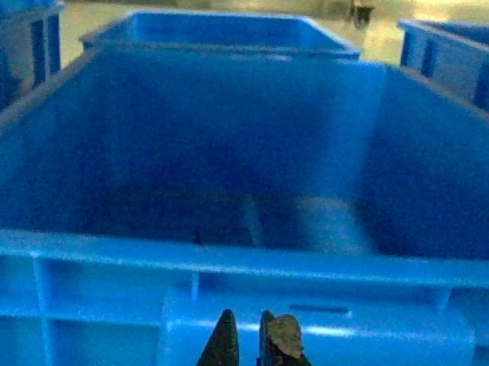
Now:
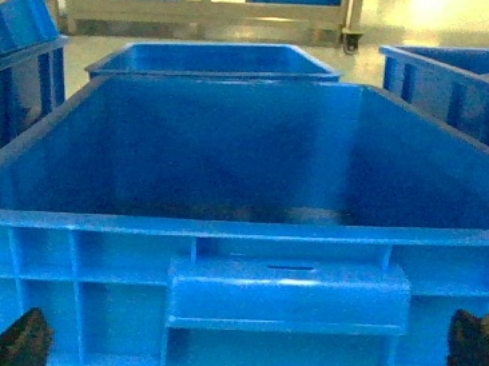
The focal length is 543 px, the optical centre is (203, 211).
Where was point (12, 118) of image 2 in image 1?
[0, 90]
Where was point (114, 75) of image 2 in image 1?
[110, 47]
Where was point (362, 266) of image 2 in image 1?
[411, 309]
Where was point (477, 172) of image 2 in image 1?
out of view
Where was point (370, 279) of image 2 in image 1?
[423, 329]
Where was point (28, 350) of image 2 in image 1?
on the gripper
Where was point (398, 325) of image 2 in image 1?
out of view
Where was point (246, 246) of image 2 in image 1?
[263, 282]
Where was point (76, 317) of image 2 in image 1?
[46, 360]
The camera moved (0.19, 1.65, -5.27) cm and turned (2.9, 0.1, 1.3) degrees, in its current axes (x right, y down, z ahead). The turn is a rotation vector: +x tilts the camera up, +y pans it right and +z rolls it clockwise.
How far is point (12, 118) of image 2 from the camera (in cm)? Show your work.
Same point in image 1: (0, 90)
Lens distortion: small
Without the rotation = (0, 90) rotated by (-2.9, -0.1, -1.3) degrees = (-1, 123)
Shift in x = -1 - 12 = -13 px
Pixels from centre = -1 - 203 = -204 px
Depth = (focal length · move right - pixels from centre · move ahead) / shift = (543 · 0.19 - (-204) · (-5.27)) / (-13) = (103.17 - 1075.08) / (-13) = -971.91 / (-13) = 74.8 cm
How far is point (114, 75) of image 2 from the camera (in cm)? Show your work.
Same point in image 1: (110, 47)
Lens distortion: small
Without the rotation = (110, 47) rotated by (-2.9, -0.1, -1.3) degrees = (107, 79)
Shift in x = 107 - 114 = -7 px, too small to triangulate
Estimated depth ≈ 61.5 cm
